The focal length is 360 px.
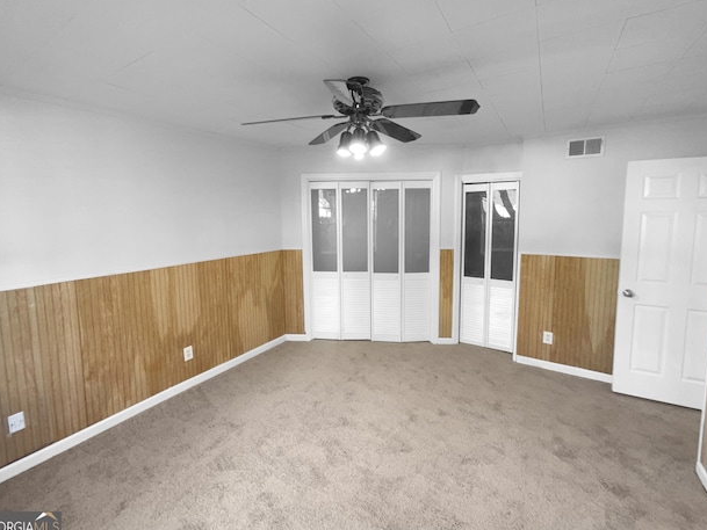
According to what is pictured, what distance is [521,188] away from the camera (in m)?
3.80

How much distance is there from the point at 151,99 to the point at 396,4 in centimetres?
185

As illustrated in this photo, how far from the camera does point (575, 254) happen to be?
352cm

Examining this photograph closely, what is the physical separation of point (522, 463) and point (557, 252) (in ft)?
7.03

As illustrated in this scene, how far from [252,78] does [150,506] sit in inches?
97.0

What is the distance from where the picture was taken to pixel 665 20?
153cm

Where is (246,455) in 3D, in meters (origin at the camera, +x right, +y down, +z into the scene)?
(-0.70, 1.25, 2.36)

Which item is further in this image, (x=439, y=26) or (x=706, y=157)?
(x=706, y=157)

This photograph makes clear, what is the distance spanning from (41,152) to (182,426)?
2.11m

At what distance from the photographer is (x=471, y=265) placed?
169 inches

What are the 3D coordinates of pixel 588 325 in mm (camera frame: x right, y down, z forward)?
(2246, 578, 3482)

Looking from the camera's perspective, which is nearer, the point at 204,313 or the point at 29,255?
the point at 29,255

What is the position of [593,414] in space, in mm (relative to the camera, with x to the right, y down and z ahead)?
(1882, 1173, 2855)

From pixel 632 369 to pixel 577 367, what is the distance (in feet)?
1.67

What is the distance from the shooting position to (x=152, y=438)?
255cm

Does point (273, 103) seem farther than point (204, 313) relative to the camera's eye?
No

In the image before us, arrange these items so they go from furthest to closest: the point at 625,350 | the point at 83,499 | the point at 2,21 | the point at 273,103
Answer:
the point at 625,350
the point at 273,103
the point at 83,499
the point at 2,21

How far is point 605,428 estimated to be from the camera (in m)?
2.67

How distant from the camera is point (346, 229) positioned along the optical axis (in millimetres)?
4358

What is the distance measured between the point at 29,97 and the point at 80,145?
358mm

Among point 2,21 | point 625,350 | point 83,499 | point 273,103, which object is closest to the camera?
point 2,21

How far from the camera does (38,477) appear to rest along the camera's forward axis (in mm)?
2189

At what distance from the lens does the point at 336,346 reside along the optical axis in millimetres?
4322
